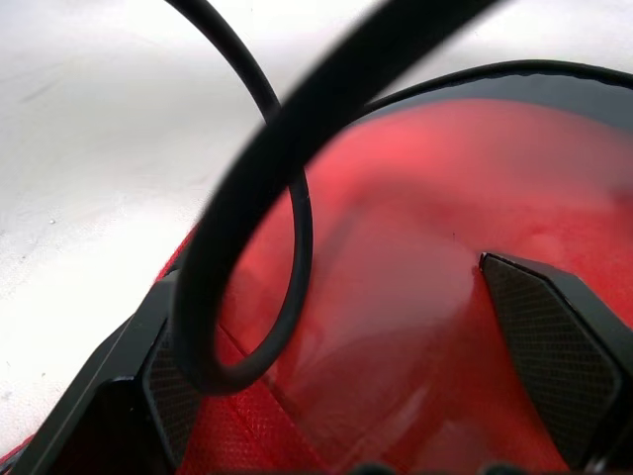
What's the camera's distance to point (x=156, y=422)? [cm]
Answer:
6.1 cm
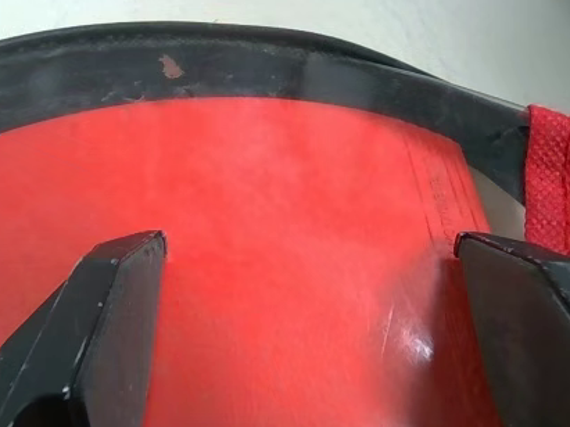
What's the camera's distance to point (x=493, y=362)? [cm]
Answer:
8.9 cm
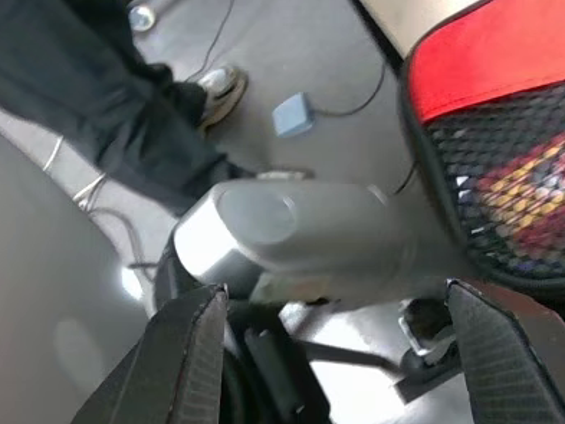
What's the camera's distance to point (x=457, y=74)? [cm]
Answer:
22.5 cm
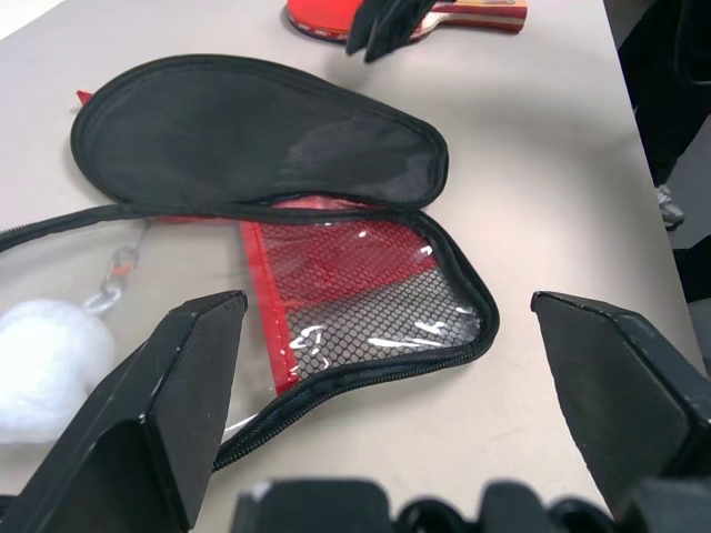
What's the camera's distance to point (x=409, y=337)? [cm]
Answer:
22.1 cm
